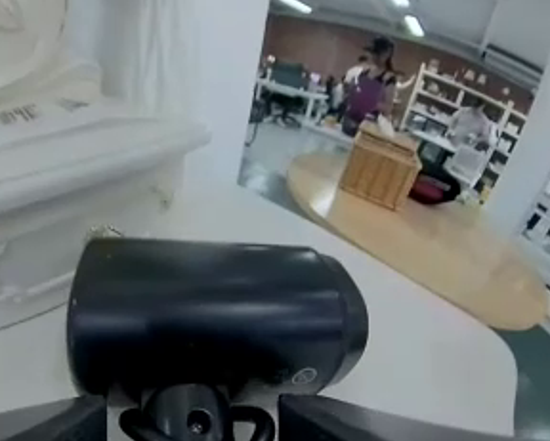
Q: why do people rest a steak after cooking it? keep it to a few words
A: so it keeps its juices
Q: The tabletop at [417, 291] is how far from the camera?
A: 27 cm
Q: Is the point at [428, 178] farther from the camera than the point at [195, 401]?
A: yes
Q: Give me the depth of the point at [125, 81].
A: 22 cm
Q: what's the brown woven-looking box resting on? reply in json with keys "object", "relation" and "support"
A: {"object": "brown woven-looking box", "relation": "on", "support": "light wooden table"}
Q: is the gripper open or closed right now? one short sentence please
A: the gripper looks open, with a gap between the dark fingers at the bottom edge.
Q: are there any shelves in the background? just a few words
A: yes, there are shelves
